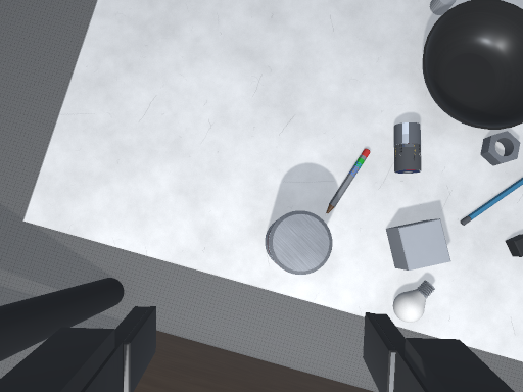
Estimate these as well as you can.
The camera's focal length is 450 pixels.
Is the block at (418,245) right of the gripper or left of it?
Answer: From what I can see, right.
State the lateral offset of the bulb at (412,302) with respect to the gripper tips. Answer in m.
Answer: Looks like 0.179 m right.
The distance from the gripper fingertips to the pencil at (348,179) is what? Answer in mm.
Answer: About 432 mm straight-line.
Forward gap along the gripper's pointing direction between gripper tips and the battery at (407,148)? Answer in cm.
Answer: Around 40.3 cm to go.
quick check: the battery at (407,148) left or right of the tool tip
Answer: right
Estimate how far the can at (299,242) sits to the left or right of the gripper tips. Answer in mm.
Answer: My estimate is 37 mm right.
